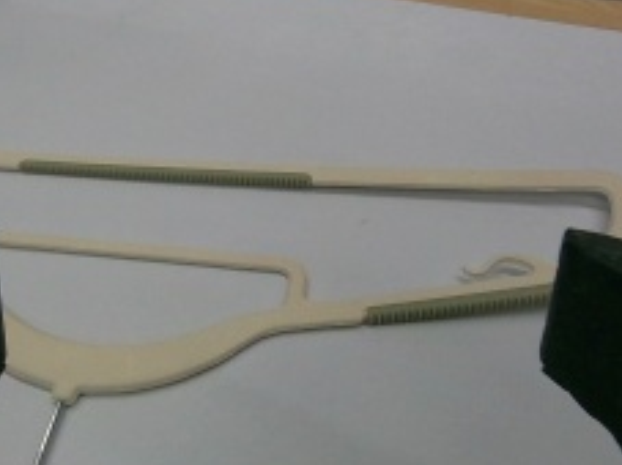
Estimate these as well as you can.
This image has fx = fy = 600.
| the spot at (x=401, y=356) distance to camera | 21 cm |
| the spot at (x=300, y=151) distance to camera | 30 cm |
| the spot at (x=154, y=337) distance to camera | 22 cm |
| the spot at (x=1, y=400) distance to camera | 19 cm |
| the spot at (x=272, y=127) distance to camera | 31 cm |
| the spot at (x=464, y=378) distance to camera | 21 cm |
